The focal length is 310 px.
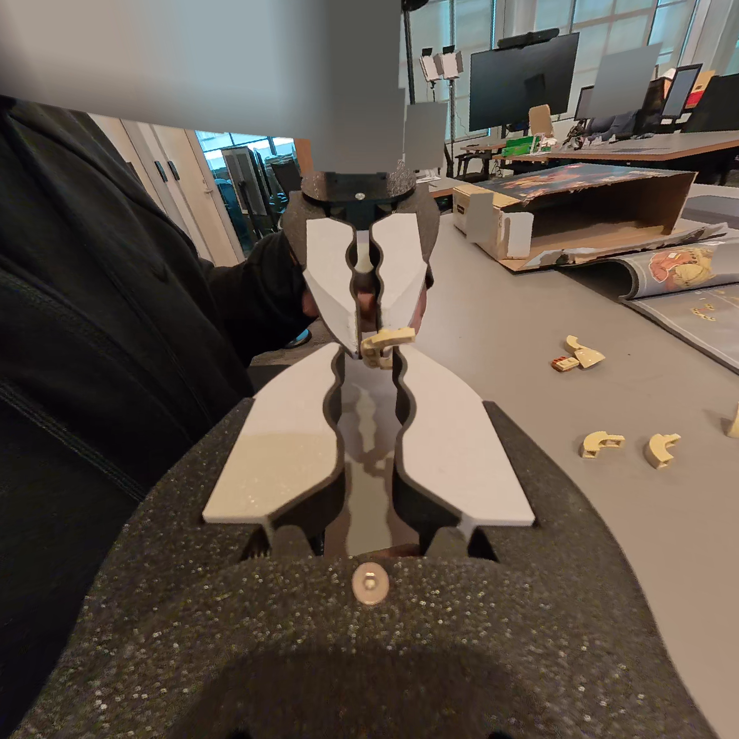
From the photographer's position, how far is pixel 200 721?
37mm

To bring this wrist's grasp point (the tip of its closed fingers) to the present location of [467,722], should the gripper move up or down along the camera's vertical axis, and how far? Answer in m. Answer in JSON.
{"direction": "down", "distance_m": 0.052}

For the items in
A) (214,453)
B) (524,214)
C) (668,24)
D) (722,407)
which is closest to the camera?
(214,453)

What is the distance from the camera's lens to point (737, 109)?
82.66 inches

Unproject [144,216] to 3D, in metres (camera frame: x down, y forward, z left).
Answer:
(-0.107, 0.216, 0.156)

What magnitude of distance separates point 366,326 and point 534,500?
0.193 m

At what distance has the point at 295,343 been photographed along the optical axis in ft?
6.688

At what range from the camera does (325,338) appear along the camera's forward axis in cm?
63.5

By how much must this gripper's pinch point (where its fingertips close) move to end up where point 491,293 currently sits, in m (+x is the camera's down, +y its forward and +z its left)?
(-0.087, 0.251, -0.155)

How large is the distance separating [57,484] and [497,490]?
0.161 m

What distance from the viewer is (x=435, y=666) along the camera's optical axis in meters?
0.041

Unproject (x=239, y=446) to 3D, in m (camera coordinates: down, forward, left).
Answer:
(0.019, 0.078, 0.033)

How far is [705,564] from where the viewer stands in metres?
0.140

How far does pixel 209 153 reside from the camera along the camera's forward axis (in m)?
4.238

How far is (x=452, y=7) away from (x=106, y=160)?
696.0 centimetres

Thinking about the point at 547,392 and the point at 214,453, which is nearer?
the point at 214,453

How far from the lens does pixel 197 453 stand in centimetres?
7.5

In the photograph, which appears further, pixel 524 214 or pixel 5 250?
pixel 524 214

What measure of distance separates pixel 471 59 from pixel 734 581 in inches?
226.08

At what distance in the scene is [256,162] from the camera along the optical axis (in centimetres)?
156.9

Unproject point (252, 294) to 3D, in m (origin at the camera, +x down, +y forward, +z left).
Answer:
(-0.076, 0.312, 0.117)

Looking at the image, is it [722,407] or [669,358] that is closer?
[722,407]

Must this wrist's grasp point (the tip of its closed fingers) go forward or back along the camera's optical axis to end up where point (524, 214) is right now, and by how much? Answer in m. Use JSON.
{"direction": "forward", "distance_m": 0.280}

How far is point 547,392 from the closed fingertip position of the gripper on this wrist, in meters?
0.172

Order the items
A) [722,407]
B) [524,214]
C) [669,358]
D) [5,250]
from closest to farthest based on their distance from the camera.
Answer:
[5,250] → [722,407] → [669,358] → [524,214]

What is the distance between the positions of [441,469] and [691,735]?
0.156 feet

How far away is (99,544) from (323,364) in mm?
122
